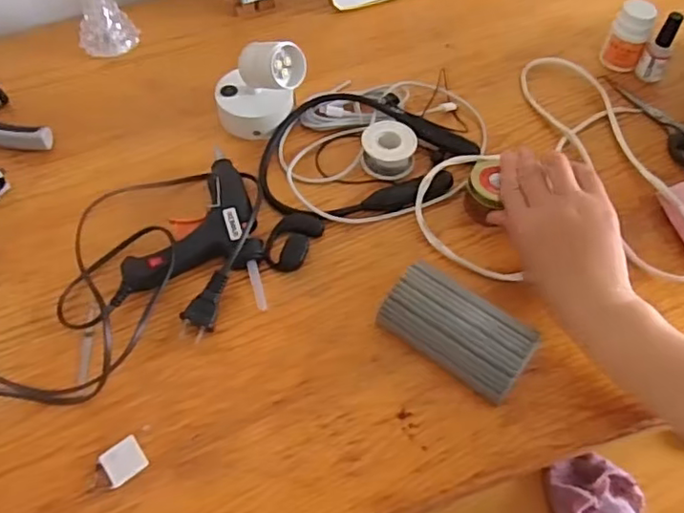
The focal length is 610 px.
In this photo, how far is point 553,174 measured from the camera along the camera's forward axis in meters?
0.46

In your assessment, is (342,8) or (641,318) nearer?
(641,318)

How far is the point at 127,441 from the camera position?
43.3 centimetres

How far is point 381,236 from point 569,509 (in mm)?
261

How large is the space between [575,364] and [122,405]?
0.33m

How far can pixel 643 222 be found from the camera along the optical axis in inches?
21.30

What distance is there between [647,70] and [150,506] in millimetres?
611

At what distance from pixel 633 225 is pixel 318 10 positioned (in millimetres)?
435

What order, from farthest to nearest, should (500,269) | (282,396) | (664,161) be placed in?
(664,161) > (500,269) > (282,396)

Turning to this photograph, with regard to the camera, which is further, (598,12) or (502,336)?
(598,12)

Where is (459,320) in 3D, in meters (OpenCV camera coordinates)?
(0.086, 0.044, 0.446)

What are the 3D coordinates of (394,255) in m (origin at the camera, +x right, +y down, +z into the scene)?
(0.045, -0.003, 0.520)

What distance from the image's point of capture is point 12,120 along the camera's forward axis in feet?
1.92

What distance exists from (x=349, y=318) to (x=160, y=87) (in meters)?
0.33

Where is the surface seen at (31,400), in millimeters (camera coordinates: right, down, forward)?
(-213, 97, 449)

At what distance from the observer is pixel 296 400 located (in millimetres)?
451

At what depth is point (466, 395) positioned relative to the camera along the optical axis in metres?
0.45

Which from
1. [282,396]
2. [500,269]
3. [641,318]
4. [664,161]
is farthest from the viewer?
[664,161]

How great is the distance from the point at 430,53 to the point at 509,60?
0.294 ft

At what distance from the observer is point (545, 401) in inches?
17.55

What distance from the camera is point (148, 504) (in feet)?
1.37

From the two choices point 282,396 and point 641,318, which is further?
point 282,396

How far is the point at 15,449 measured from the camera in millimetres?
432
